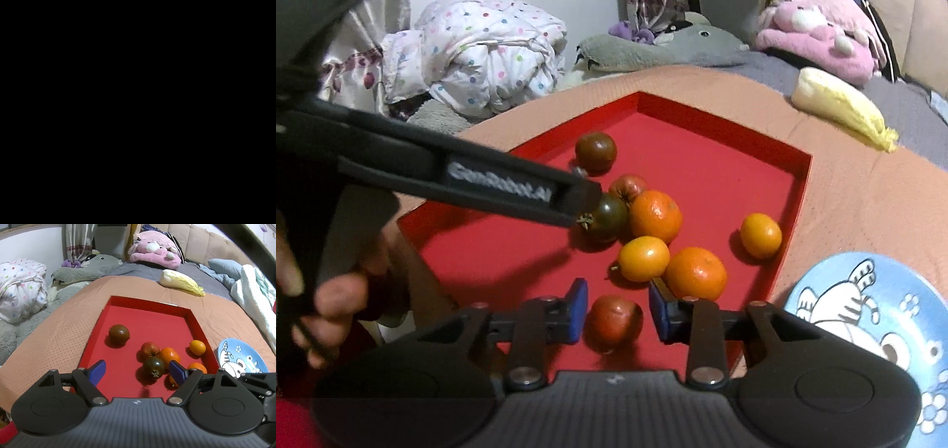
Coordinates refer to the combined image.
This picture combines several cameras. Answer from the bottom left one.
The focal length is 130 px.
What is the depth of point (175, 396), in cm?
6.5
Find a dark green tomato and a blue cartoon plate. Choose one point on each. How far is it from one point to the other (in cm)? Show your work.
Dark green tomato: at (153, 366), depth ≈ 18.7 cm
Blue cartoon plate: at (241, 360), depth ≈ 27.0 cm
Offset in the image plane ≈ 26.9 cm
Depth offset = 27.0 - 18.7 = 8.3 cm
Distance = √(offset in the image plane² + depth offset²) = √(26.9² + 8.3²) = 28.2 cm
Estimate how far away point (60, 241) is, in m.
0.95
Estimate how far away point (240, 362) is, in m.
0.26
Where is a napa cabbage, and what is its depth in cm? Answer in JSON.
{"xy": [181, 282], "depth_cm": 51.6}
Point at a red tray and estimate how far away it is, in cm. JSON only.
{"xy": [195, 320], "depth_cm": 32.5}
